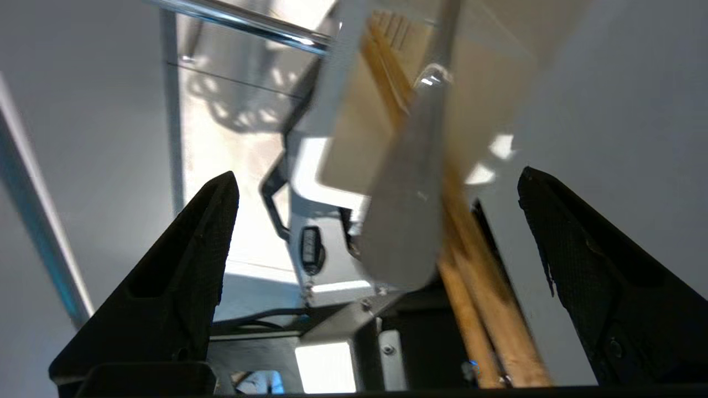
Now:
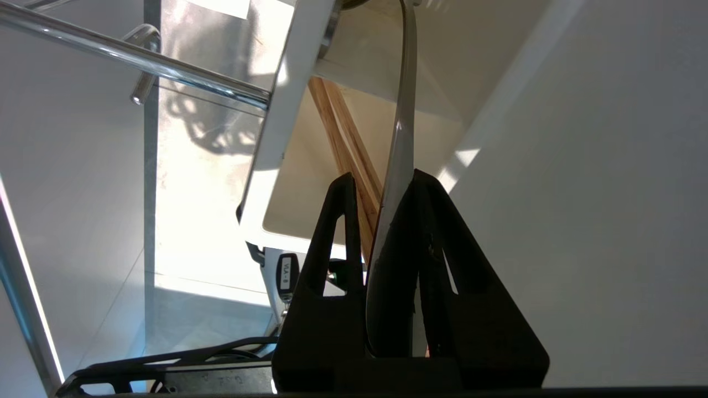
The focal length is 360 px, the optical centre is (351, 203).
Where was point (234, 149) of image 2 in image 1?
[256, 127]
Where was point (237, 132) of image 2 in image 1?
[258, 110]
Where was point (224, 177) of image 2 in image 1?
[247, 155]
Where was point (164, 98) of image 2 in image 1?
[184, 77]
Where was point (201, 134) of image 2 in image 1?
[223, 113]
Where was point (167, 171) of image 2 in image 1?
[193, 151]
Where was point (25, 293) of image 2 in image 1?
[63, 267]
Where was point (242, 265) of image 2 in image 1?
[268, 244]
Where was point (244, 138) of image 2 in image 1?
[266, 115]
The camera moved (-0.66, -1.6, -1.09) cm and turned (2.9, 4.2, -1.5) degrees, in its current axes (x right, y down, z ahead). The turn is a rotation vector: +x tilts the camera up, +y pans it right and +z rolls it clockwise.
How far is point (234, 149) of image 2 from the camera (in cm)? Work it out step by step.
In image 1: (256, 127)
Lens distortion: small
Corrected for the turn = (256, 127) rotated by (-2.9, -4.2, 1.5) degrees = (230, 142)
Shift in y = 142 - 149 = -7 px, too small to triangulate
Depth: about 84.3 cm
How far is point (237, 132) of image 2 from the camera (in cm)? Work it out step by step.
In image 1: (258, 110)
Lens distortion: small
Corrected for the turn = (258, 110) rotated by (-2.9, -4.2, 1.5) degrees = (233, 125)
Shift in y = 125 - 132 = -7 px, too small to triangulate
Depth: about 81.5 cm
